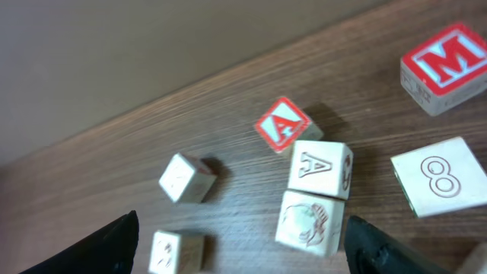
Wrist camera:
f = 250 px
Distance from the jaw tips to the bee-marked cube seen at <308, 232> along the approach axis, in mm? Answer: 30 mm.
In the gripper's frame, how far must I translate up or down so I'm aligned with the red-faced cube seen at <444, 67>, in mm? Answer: 52 mm up.
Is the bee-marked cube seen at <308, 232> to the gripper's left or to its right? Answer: Right.
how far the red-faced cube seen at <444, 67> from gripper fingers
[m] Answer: 0.126 m.
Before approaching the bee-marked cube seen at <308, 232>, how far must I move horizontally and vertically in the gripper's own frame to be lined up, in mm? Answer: 37 mm to the right and 34 mm down.
